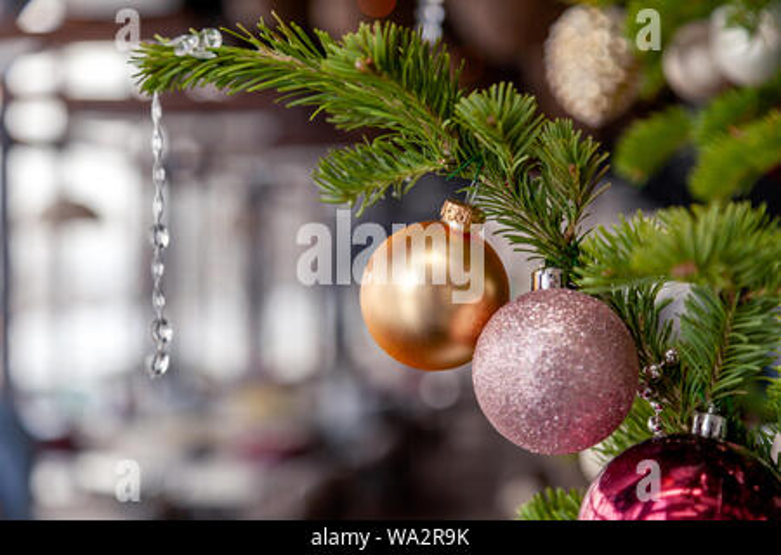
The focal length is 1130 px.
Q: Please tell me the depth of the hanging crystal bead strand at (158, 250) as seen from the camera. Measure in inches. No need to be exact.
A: 17 in
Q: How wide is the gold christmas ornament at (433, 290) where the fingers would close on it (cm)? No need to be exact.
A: 7 cm
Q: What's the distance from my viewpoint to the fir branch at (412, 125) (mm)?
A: 427 mm
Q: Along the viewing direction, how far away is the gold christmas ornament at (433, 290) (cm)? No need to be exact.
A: 43 cm
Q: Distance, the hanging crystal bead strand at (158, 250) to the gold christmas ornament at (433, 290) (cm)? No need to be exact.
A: 11 cm
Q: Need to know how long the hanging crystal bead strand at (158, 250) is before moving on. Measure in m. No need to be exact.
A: 0.11 m
